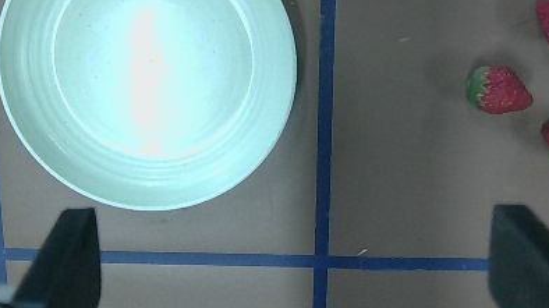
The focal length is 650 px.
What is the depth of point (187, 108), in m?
0.442
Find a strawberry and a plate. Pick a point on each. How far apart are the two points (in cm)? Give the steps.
Strawberry: at (496, 91), depth ≈ 40.8 cm
Plate: at (147, 63), depth ≈ 43.7 cm
Difference in the image plane ≈ 22.4 cm
Depth difference = 43.7 − 40.8 = 2.9 cm
Straight-line distance = √(difference in the image plane² + depth difference²) = √(22.4² + 2.9²) = 22.6 cm
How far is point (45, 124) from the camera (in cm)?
44.1
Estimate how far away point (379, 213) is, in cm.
45.7
